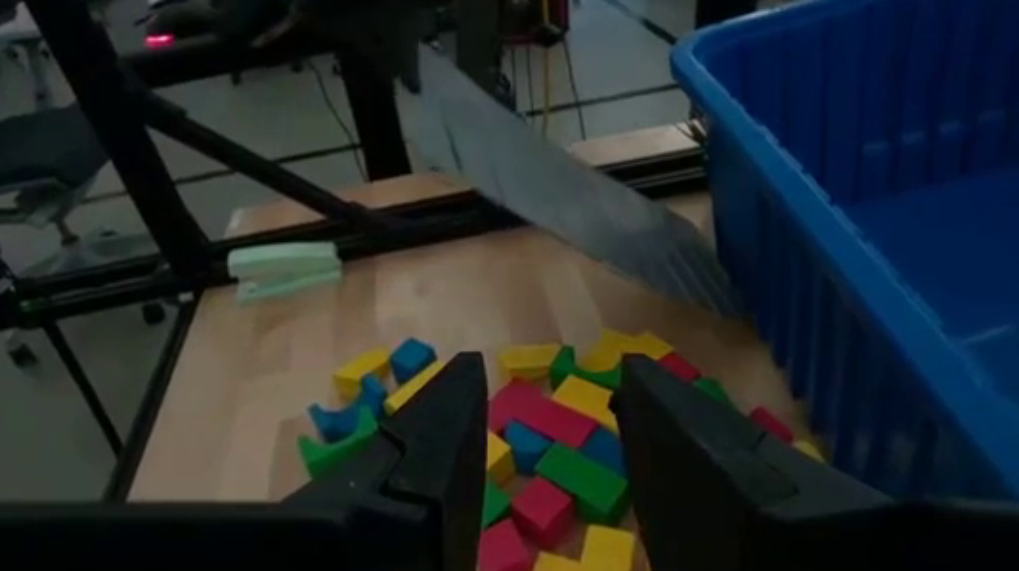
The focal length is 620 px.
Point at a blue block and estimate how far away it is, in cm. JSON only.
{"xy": [413, 356], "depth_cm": 53.6}
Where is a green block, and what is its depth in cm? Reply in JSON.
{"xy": [597, 487], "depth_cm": 40.6}
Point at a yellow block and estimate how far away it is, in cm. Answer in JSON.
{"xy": [587, 398], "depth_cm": 46.7}
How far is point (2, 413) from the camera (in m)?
1.646
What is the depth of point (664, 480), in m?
0.080
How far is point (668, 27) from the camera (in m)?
3.493
